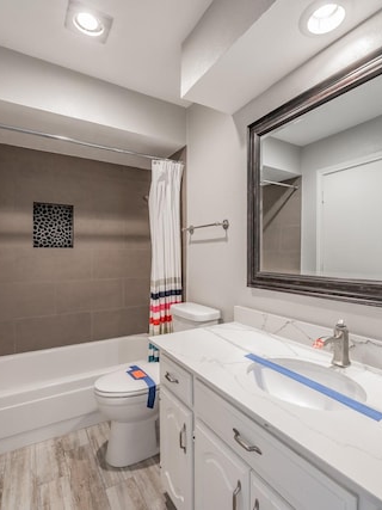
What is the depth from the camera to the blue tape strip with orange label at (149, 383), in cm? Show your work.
Opposite edges: (129, 366), (153, 408)
Real size parallel to the image plane ≈ 30.0 cm
Size in pixels = sqrt((153 - 129)^2 + (408 - 366)^2) = 48 px
Focal length ≈ 280 px
Depth = focal length * real size / size in pixels = 280 * 30.0 / 48 = 175.0 cm
